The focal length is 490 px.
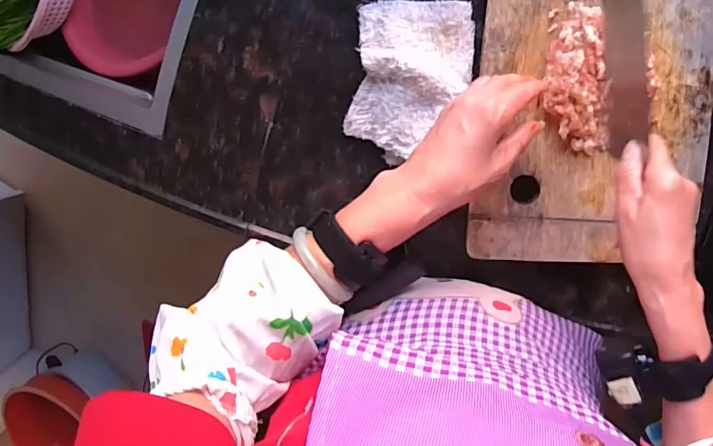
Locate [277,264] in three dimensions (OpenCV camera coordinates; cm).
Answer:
(-5.8, 3.0, 34.6)

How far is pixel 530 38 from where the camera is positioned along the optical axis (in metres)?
0.409

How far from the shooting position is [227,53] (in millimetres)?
479

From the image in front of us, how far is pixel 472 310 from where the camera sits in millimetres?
386

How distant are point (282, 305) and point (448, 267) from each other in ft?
0.734

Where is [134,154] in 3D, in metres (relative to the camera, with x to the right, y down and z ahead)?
(-0.266, -0.069, 0.526)

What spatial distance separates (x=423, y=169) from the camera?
1.126 feet

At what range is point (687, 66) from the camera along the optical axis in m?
0.385

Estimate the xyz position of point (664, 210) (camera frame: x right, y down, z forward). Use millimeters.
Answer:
(209, -6, 286)

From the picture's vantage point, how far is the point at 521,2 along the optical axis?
1.319 ft

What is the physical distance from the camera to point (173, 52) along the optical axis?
0.492m

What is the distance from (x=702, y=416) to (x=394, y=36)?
0.419 m

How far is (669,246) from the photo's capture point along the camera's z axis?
28.6 centimetres

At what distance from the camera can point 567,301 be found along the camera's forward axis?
1.576 feet
